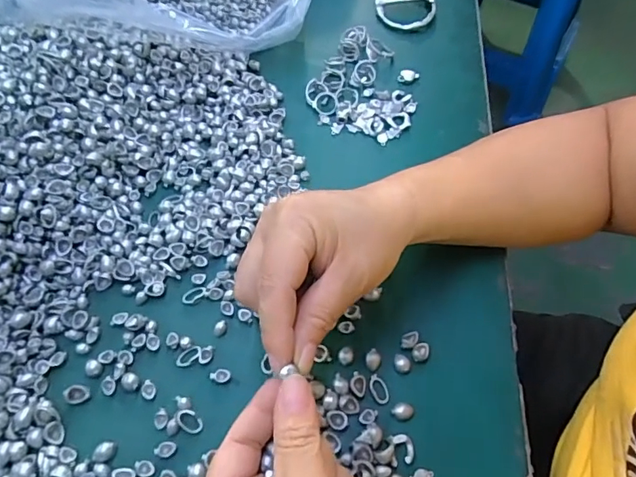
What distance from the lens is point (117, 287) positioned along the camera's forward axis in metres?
0.330

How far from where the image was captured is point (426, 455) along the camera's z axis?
274 millimetres

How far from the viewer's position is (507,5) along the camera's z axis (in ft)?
4.246

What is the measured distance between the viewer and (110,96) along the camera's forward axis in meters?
0.380

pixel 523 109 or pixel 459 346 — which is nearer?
pixel 459 346

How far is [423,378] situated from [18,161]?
0.305 meters

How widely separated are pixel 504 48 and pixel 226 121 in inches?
54.77

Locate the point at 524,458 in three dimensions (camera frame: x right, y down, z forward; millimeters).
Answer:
(119, 126, 273)

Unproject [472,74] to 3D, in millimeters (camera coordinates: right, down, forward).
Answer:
(142, -150, 425)

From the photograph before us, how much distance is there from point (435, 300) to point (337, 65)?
233 millimetres

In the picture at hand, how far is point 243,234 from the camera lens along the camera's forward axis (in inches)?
13.44

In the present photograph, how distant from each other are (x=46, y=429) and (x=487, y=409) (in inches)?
10.00

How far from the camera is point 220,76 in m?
0.409

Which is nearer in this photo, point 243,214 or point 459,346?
point 459,346

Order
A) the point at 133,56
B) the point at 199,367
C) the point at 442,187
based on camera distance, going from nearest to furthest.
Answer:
1. the point at 442,187
2. the point at 199,367
3. the point at 133,56

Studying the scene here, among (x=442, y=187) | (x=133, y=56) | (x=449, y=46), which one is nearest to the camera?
(x=442, y=187)

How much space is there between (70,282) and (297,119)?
209mm

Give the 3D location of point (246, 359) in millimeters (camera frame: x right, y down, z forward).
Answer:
(-44, 75, 306)

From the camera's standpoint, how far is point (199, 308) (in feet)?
1.058

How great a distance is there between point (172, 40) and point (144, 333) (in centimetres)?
24.5

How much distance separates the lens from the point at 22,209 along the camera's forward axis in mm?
328

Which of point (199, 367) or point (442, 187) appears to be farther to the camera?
point (199, 367)

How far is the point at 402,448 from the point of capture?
0.274m
